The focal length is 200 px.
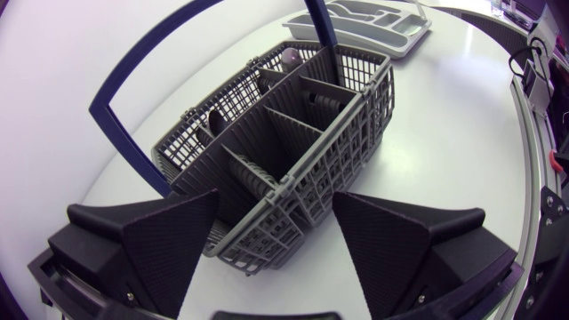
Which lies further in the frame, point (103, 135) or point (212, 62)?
point (212, 62)

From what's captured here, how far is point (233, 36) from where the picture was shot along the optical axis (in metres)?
0.699

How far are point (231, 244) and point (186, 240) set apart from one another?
1.91 inches

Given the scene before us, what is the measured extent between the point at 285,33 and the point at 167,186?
625 millimetres

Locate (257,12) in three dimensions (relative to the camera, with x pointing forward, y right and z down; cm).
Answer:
(73.1, -8.0, -56.8)

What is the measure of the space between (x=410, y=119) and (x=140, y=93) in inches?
27.48

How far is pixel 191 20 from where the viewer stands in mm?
555

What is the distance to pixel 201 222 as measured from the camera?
0.082 metres

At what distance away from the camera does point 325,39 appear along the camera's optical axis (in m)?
0.193

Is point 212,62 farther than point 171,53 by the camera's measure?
Yes

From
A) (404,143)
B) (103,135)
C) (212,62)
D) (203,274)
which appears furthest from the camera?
(212,62)

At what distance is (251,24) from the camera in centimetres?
73.3

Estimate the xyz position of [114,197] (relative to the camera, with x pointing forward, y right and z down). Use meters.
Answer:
(0.361, -0.393, 0.128)

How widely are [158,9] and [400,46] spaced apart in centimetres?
69.3

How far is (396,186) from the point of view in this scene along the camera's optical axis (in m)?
0.196

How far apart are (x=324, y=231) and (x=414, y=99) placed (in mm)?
244

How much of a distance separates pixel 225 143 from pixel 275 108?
0.057 m

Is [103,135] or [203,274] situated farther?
[103,135]

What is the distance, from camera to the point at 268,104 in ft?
0.600

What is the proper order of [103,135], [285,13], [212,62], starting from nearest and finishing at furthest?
1. [103,135]
2. [212,62]
3. [285,13]

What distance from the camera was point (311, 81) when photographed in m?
0.186

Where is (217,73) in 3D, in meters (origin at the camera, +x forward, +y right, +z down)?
(0.550, -0.173, -0.211)

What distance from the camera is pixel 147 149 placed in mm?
428
